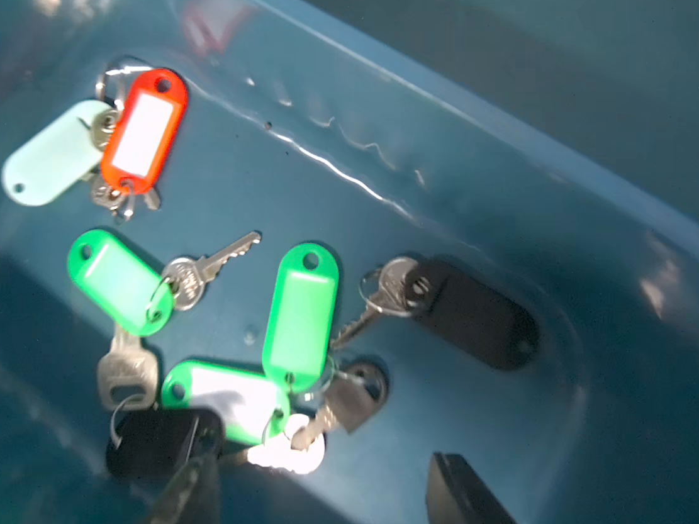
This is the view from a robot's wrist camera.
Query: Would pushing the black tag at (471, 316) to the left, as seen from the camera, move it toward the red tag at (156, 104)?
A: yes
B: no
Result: A: yes
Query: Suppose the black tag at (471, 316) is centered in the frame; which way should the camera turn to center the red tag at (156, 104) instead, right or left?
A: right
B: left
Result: B: left
